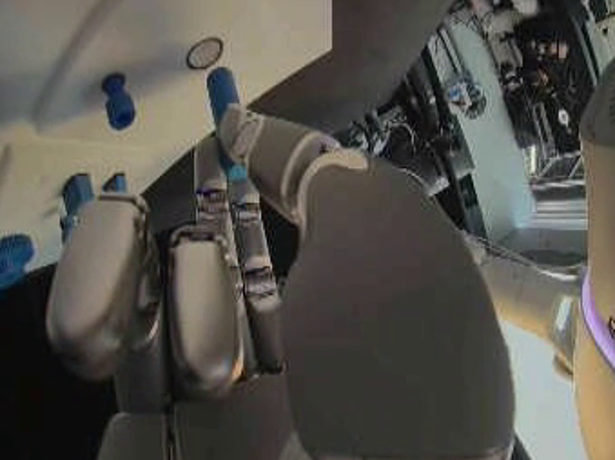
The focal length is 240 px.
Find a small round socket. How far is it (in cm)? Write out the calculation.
Position in the image: (202, 51)
Edge pixels: (190, 68), (220, 38)
Apparent span = sqrt((220 - 190)^2 + (68 - 38)^2) = 42 px
Real span: about 2.2 cm
Depth = focal length * real span / apparent span = 240 * 2.2 / 42 = 12.6 cm
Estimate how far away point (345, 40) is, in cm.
20.3
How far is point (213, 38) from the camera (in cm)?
11.4
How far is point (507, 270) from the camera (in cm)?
36.0
